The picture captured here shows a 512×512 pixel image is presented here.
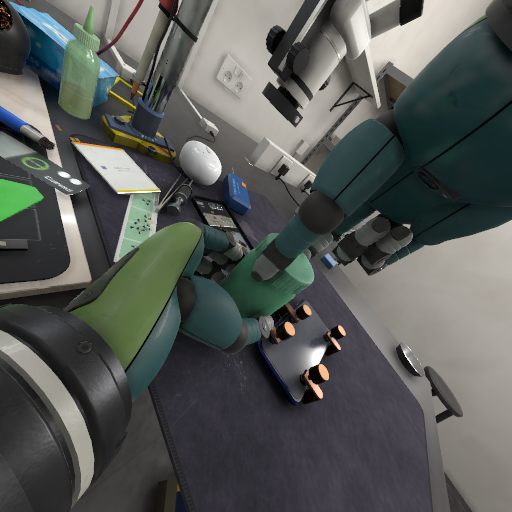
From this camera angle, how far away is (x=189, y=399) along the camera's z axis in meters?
0.159

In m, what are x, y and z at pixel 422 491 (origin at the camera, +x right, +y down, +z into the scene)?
(0.216, 0.306, 0.260)

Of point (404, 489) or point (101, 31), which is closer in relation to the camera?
point (404, 489)

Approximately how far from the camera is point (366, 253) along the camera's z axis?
0.409 feet

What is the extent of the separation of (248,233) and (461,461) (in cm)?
260.1

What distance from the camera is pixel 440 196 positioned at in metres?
0.092

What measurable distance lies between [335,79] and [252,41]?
1.842ft

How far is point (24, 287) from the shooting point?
0.133 m

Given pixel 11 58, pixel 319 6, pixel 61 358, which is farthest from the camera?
pixel 319 6

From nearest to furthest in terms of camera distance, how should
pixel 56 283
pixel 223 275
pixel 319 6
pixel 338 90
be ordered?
pixel 56 283
pixel 223 275
pixel 319 6
pixel 338 90

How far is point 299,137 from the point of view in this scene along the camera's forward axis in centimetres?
128.7

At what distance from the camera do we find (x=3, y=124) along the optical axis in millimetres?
195

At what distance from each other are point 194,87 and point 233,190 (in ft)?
2.194

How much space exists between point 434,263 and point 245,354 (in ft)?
6.598

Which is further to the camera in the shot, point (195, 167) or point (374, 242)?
point (195, 167)

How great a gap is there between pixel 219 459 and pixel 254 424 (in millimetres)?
40

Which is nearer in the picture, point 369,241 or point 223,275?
point 369,241

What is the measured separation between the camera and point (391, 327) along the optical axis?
71.20 inches

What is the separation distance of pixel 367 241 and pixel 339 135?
171.5cm

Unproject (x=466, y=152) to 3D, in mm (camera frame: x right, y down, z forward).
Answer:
(68, -34, 65)

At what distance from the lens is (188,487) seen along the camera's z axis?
0.129 metres

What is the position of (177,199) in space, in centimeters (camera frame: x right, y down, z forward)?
(-11.4, -8.2, 29.2)

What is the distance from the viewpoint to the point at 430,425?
1.273 feet
